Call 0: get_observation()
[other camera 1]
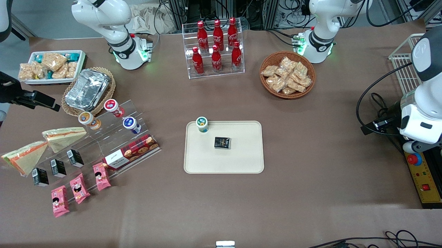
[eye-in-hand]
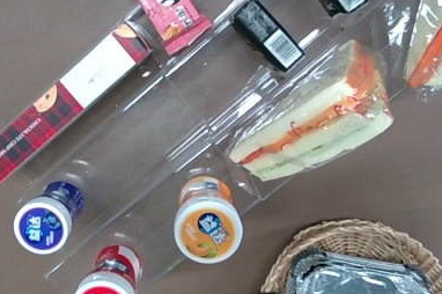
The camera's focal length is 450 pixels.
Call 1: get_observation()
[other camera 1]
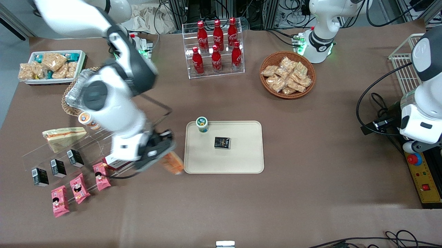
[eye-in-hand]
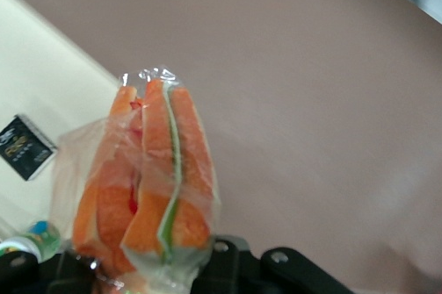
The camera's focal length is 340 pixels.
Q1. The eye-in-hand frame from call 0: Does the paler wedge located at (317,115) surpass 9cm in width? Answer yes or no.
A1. no

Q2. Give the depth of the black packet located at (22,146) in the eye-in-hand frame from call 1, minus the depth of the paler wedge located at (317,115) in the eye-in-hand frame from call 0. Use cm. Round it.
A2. 10cm

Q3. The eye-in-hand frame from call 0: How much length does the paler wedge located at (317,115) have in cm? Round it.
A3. 14cm

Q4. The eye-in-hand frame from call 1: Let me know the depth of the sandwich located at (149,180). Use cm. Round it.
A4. 12cm

